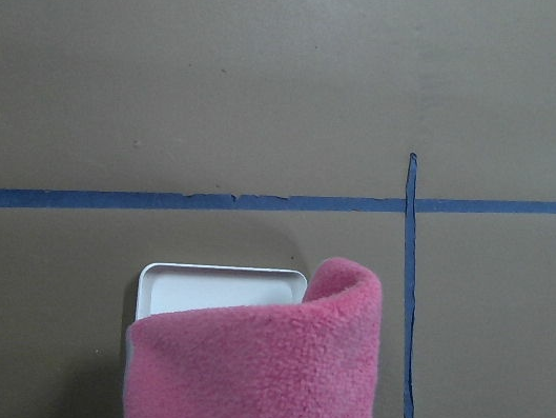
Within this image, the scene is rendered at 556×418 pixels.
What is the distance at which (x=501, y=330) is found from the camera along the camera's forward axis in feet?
1.30

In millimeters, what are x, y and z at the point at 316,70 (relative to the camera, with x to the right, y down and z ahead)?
(26, -93, 331)

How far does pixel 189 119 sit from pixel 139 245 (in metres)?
0.08

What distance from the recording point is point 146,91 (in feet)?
0.94

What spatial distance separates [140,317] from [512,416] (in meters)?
0.32

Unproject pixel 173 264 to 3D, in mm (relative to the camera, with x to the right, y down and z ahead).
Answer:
(-61, 33, 286)

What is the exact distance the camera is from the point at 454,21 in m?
0.38

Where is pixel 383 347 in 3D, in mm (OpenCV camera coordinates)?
(75, 100, 350)

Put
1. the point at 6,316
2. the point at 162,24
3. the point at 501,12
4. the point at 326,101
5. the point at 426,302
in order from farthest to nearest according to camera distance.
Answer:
the point at 501,12 > the point at 426,302 > the point at 326,101 > the point at 162,24 > the point at 6,316

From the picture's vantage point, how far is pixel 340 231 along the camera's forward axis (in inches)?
13.29

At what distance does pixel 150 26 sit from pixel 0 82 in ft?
0.29

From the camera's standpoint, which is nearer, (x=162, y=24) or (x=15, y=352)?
(x=15, y=352)

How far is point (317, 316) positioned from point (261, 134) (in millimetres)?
177

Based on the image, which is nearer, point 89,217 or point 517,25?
point 89,217

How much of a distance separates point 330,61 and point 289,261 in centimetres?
13.8

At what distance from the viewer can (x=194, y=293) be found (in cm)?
29.6

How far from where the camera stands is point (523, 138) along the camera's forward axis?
1.334 feet

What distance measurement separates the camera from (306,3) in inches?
12.93

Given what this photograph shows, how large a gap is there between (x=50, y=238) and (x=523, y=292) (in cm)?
36.1

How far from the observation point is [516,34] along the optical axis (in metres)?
0.40

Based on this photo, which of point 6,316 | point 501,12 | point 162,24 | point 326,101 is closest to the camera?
point 6,316

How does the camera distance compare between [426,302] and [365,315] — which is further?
[426,302]

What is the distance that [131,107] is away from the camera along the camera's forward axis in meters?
0.28
